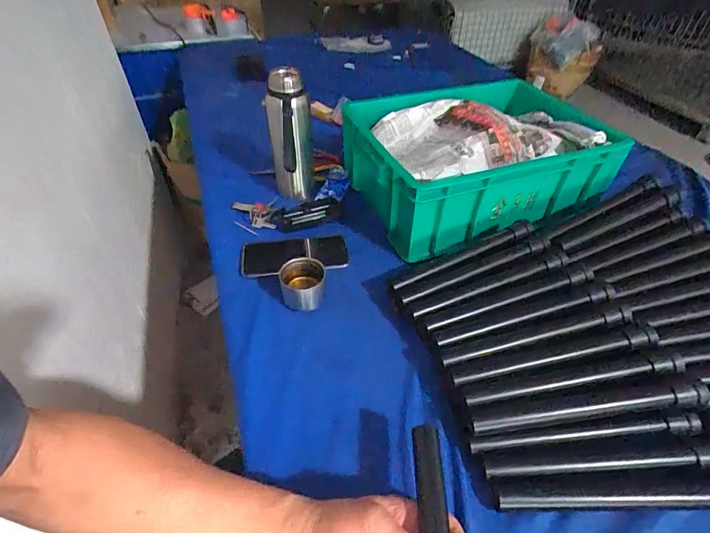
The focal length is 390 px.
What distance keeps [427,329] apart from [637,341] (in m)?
0.237

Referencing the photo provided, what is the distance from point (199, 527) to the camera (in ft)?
1.007

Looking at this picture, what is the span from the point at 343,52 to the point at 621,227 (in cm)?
101.8

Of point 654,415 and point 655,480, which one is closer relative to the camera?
point 655,480

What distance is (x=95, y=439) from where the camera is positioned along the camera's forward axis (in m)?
0.311

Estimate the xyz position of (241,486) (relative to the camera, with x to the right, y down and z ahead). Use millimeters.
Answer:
(-96, 185, 329)

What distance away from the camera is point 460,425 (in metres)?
0.403

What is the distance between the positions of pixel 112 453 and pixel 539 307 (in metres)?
0.473

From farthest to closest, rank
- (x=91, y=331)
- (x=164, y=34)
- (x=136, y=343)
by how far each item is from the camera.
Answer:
(x=164, y=34)
(x=136, y=343)
(x=91, y=331)

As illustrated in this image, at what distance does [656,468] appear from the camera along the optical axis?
0.375 metres

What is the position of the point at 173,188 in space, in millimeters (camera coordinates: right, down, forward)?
(-573, -248, 1244)

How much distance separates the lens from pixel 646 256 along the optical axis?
558mm

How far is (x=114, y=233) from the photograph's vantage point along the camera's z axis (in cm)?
94.4

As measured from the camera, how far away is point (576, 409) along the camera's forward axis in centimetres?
39.6

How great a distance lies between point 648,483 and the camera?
0.367 metres

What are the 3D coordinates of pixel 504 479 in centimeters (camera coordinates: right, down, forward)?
(14.4, 20.5, 37.2)

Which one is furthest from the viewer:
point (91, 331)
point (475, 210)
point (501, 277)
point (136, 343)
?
point (136, 343)

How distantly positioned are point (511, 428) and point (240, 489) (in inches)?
10.43

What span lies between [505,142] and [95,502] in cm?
65.6

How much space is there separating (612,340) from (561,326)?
0.176 ft

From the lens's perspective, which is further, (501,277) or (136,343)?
(136,343)

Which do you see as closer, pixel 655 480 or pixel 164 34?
pixel 655 480

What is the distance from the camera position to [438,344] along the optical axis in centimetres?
46.3
